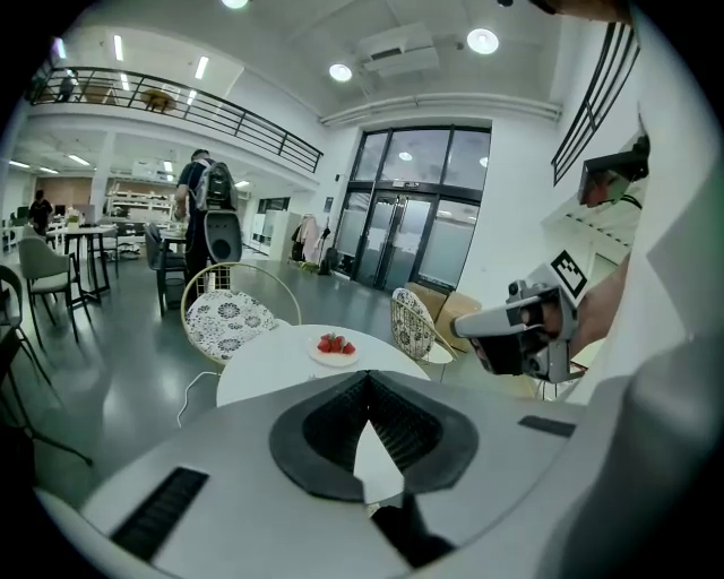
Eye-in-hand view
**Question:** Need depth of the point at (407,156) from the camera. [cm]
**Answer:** I'd say 349.6 cm.

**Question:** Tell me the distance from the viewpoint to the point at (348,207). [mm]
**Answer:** The camera is 4393 mm from the point at (348,207).

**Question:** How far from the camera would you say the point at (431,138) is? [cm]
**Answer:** Depth: 315.0 cm.

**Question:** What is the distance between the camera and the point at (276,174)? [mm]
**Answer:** The camera is 3580 mm from the point at (276,174).

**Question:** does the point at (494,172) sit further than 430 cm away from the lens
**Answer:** No

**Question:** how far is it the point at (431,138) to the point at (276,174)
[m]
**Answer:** It's about 3.908 m.

